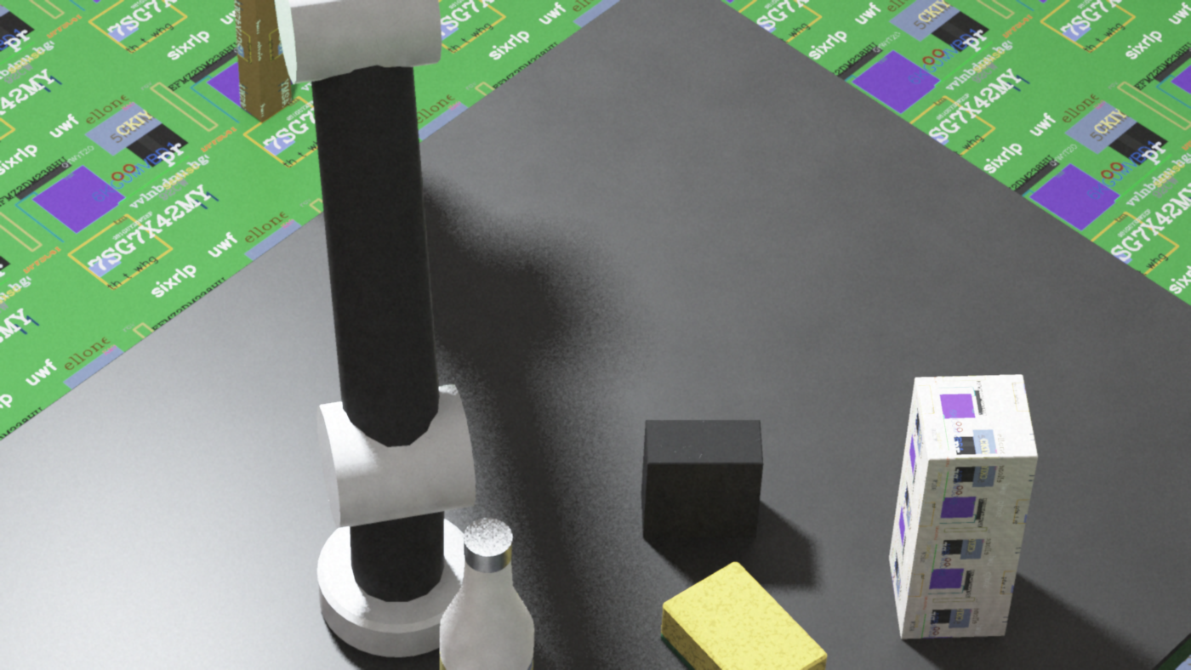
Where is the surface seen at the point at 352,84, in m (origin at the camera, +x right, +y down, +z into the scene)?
(-0.148, -0.153, 2.221)

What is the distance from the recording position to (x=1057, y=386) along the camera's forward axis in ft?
8.693

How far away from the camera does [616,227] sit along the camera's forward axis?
2743mm

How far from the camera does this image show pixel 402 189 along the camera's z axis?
226.6 centimetres

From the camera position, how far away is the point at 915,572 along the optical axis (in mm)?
2436

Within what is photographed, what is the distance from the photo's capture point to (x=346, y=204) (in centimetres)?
226.5

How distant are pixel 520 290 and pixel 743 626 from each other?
37.4cm

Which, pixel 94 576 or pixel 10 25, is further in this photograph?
pixel 10 25

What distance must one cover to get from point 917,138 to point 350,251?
0.677 meters

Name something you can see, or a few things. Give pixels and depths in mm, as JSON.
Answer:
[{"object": "bottle", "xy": [487, 607], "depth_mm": 2272}]

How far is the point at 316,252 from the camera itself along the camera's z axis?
2.716 meters

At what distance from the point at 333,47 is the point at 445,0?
208.3 cm

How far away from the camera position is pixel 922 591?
2452 millimetres

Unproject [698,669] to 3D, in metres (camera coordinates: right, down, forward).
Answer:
(0.069, 0.226, 2.456)

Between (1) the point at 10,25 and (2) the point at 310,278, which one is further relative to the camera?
(1) the point at 10,25

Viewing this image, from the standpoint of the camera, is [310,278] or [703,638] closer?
[703,638]

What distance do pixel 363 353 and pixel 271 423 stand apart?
30.2 cm

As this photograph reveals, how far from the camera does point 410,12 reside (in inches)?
86.44
